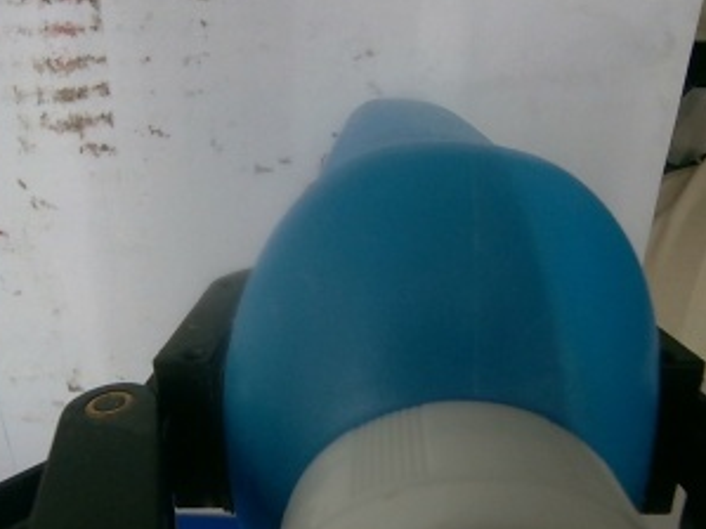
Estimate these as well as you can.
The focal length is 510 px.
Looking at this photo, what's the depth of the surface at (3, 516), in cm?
Around 6.7 centimetres.

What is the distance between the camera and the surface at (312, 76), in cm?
Around 20.8 centimetres.

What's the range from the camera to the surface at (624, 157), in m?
Around 0.218 metres.

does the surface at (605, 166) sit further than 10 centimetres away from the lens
Yes.

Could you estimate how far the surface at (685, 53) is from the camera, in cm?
Around 20.5 centimetres.

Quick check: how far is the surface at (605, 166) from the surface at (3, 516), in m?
Around 0.230 metres.

